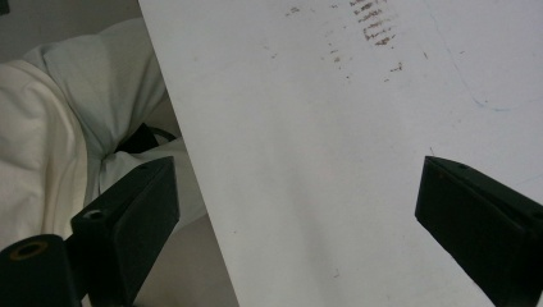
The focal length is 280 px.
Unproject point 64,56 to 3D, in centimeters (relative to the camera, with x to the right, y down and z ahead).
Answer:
(-32.5, -15.2, 43.5)

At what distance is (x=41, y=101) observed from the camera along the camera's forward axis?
38.8 cm

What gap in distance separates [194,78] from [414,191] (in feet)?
0.848

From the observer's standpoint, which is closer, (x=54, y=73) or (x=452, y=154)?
(x=452, y=154)

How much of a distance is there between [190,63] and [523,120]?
35.5 cm

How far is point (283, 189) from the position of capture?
11.17 inches

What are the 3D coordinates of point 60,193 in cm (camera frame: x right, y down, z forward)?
(-27.8, 5.4, 36.5)

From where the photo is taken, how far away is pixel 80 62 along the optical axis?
0.433m

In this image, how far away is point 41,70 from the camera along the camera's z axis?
0.420 m

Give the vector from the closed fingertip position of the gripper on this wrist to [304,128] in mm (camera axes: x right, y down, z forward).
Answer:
(26, -32, 179)

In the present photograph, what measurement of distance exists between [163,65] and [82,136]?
8.08 inches

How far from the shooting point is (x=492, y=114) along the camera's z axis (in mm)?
286

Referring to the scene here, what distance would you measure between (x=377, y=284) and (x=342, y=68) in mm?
222

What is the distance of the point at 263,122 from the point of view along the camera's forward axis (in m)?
0.294

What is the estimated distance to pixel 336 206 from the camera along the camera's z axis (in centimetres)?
27.9

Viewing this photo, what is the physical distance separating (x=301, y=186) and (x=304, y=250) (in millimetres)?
63

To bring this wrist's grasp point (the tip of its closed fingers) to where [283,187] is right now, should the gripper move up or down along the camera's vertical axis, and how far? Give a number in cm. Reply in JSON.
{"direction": "down", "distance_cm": 2.8}

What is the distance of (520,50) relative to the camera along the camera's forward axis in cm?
29.4

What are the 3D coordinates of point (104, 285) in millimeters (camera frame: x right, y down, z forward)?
(-39, 31, 65)

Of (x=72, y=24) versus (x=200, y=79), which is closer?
(x=200, y=79)

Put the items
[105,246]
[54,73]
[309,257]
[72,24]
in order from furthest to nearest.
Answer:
[72,24] → [54,73] → [309,257] → [105,246]

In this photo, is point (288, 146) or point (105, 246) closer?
point (105, 246)

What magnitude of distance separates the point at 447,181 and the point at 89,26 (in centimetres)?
133.1

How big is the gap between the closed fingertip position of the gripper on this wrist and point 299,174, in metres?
0.175

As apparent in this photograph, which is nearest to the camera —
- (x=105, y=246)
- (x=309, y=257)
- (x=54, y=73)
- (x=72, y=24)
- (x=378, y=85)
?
(x=105, y=246)

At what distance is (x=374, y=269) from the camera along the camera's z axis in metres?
0.270

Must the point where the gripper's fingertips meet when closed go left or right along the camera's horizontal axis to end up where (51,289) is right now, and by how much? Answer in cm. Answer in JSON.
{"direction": "left", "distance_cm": 4.9}
